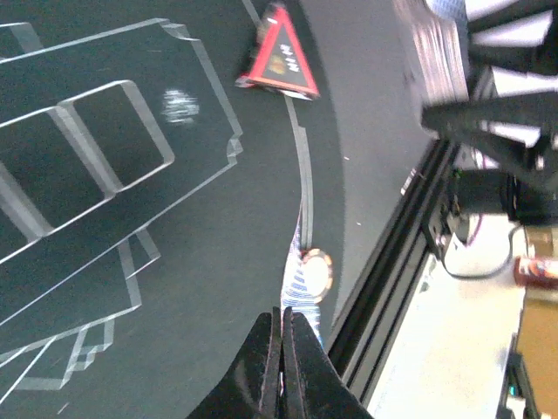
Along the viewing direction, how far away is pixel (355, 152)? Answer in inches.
12.2 inches

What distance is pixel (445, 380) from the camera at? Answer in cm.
45.9 centimeters

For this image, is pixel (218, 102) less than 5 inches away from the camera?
No

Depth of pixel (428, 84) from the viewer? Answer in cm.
16.9 centimeters

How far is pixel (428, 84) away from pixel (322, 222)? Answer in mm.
133 millimeters

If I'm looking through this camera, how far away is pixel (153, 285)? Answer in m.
0.177 meters

